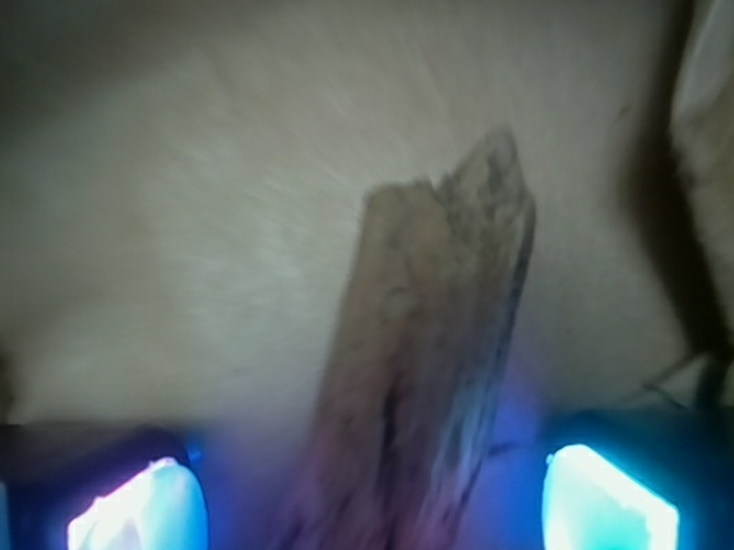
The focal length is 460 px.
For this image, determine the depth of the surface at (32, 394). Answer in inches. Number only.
2.5
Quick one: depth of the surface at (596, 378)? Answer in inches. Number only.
2.6
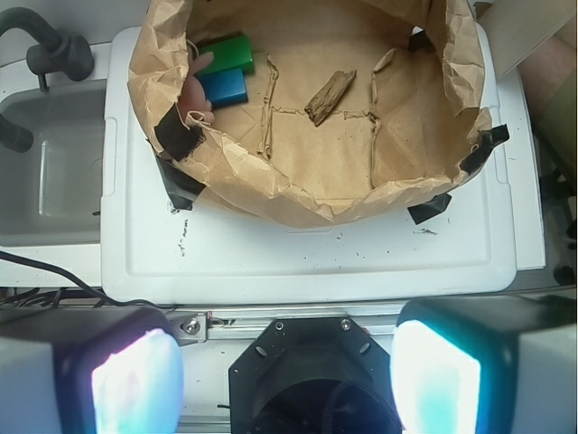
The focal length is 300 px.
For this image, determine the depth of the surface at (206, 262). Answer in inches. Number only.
11.2
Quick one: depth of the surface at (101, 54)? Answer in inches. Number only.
12.5
